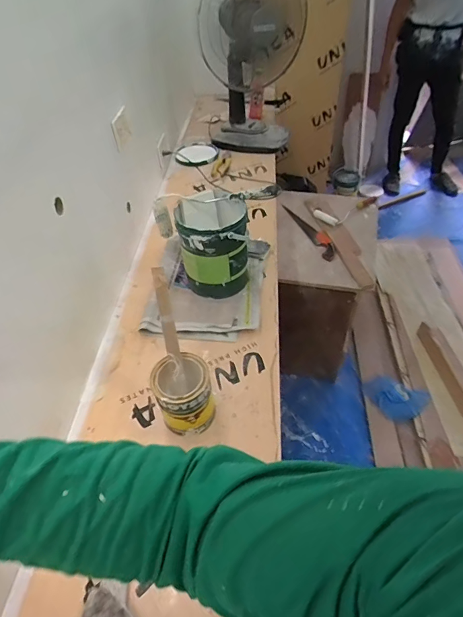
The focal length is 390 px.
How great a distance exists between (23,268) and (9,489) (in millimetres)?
510

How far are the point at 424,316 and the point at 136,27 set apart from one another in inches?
71.78

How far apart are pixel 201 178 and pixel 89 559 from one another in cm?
136.6

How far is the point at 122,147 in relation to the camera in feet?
3.48

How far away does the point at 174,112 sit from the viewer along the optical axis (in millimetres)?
1806

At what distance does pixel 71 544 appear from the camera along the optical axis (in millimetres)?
265

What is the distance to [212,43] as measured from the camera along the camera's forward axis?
4.478 feet

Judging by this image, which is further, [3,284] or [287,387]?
[287,387]

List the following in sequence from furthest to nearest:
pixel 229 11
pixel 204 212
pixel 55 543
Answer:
pixel 229 11, pixel 204 212, pixel 55 543

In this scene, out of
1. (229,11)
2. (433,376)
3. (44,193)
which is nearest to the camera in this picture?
(44,193)

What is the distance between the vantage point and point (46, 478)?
26.8cm

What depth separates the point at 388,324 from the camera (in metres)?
2.07

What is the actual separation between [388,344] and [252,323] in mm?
1175

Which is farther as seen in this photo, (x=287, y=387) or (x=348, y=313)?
(x=287, y=387)

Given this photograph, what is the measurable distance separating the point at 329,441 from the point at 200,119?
159.4 cm

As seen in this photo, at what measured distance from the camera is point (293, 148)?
8.246ft

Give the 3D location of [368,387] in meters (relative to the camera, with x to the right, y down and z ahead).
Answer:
(0.625, 0.361, 1.768)

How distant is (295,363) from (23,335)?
129.8 cm

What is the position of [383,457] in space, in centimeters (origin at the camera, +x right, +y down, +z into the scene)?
(63.5, 62.1, 161.4)

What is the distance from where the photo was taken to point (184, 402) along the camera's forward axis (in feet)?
2.21

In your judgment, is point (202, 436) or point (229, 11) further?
point (229, 11)

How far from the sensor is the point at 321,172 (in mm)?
2515

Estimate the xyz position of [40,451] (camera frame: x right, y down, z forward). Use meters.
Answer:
(-0.138, 0.103, 0.279)
